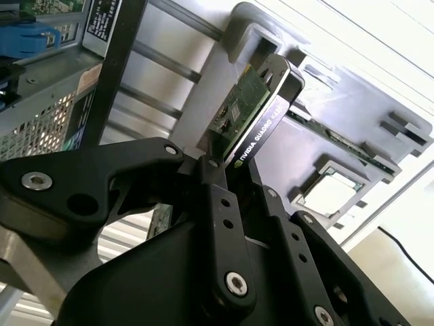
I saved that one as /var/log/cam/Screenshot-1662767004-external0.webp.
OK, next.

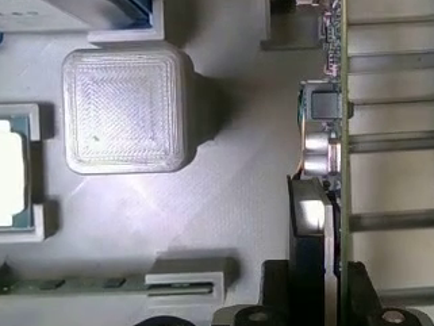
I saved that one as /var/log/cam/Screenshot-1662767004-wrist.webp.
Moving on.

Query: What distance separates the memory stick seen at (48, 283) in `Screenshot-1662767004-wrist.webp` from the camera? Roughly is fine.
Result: 271 millimeters
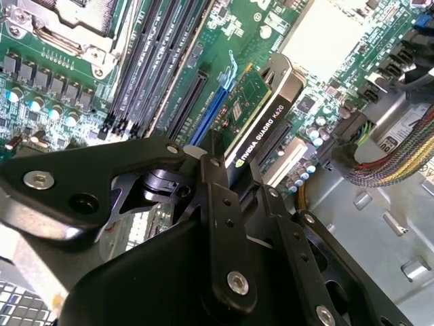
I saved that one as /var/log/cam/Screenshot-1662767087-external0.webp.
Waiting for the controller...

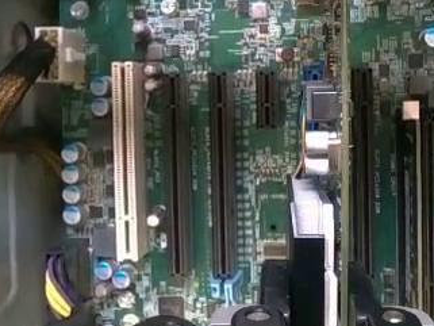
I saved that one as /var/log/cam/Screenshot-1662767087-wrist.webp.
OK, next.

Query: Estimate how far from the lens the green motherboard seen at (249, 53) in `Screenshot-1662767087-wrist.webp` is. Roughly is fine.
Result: 229 millimeters
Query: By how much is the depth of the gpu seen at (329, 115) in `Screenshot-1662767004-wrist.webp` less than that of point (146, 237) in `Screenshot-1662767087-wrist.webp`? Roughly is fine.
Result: 92 millimeters
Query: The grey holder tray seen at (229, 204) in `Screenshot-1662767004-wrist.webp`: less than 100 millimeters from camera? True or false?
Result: false
